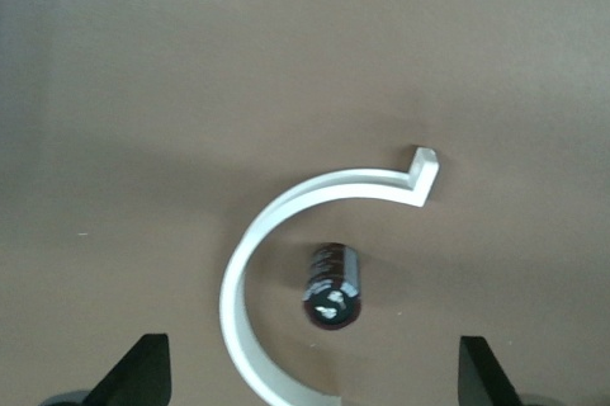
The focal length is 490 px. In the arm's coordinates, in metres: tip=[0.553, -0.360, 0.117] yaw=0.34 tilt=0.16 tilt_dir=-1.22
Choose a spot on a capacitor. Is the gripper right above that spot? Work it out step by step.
Capacitor: pixel (331, 300)
Spot straight below the gripper: (326, 232)
Error right in the picture ~ 0.004 m
Error up in the picture ~ -0.016 m
Picture right, in the arm's axes = (cos(yaw), sin(yaw)) = (cos(0.34), sin(0.34)) = (0.943, 0.333)
Picture up, in the arm's axes = (-sin(yaw), cos(yaw)) = (-0.333, 0.943)
Move = error right * picture right + error up * picture up = 0.004 * (0.943, 0.333) + (-0.016) * (-0.333, 0.943) = (0.009, -0.014) m
New position = tip + move = (0.553, -0.360) + (0.009, -0.014) = (0.562, -0.374) m
Length of the move = sqrt(0.009**2 + (-0.014)**2) = 0.017 m
Lined up (within 0.02 m)? 0.017 < 0.02, so yes
